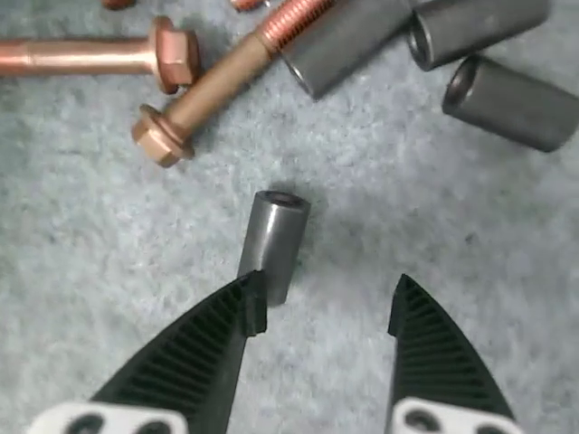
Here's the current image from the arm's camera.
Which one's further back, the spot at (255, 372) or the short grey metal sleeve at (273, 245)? the spot at (255, 372)
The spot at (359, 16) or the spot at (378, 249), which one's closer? the spot at (359, 16)
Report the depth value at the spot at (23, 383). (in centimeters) 15.3cm
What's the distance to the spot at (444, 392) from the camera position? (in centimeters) 8.2cm
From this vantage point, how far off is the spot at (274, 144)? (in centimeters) 13.2cm
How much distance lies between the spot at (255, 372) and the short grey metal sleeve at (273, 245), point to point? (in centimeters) 5.7cm
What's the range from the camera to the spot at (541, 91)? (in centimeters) 11.5cm
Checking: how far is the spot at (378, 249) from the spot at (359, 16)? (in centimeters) 7.3cm
